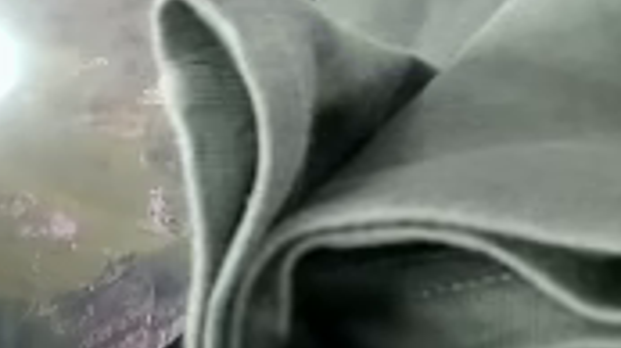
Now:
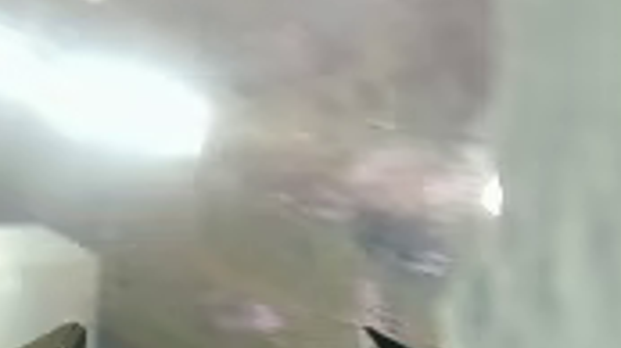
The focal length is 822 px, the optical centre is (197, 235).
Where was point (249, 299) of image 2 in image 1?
[48, 209]
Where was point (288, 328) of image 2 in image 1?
[84, 233]
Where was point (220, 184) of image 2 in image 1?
[24, 104]
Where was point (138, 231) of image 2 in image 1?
out of view
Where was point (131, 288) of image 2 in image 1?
out of view
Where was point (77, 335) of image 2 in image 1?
on the gripper
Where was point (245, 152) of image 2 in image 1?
[48, 75]
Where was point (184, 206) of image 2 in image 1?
out of view
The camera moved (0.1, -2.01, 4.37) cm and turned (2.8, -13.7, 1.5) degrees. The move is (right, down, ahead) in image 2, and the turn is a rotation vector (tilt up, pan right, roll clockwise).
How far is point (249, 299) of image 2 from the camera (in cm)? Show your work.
In image 1: (48, 209)
Lens distortion: small
Without the rotation = (48, 209) rotated by (-2.8, 13.7, -1.5) degrees = (246, 251)
Disparity in y = 251 - 299 = -48 px
Pixels from centre = 251 - 235 = 16 px
Depth = (focal length * move down - pixels from centre * move ahead) / disparity = (822 * (-2.01) - 16 * 4.37) / (-48) = (-1652.22 - 69.92) / (-48) = -1722.14 / (-48) = 35.9 cm
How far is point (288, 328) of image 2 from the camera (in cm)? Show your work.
In image 1: (84, 233)
Lens distortion: small
Without the rotation = (84, 233) rotated by (-2.8, 13.7, -1.5) degrees = (282, 274)
Disparity in y = 274 - 328 = -54 px
Pixels from centre = 274 - 235 = 39 px
Depth = (focal length * move down - pixels from centre * move ahead) / disparity = (822 * (-2.01) - 39 * 4.37) / (-54) = (-1652.22 - 170.43) / (-54) = -1822.65 / (-54) = 33.8 cm
